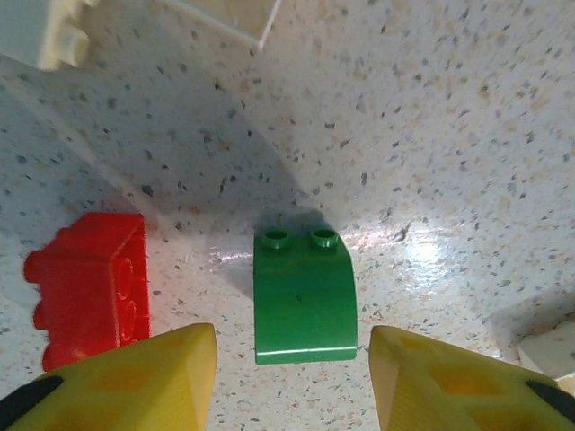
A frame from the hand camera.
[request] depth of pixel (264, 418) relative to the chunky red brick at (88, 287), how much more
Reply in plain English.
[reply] Looks like 0.066 m.
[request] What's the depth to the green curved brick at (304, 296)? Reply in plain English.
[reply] The green curved brick at (304, 296) sits about 0.108 m away.
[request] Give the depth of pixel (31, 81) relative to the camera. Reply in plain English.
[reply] I'd say 0.101 m.
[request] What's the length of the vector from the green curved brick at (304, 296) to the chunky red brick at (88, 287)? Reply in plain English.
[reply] About 0.061 m.
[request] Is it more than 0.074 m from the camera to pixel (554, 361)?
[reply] Yes.
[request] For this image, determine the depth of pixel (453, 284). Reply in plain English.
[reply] I'd estimate 0.139 m.
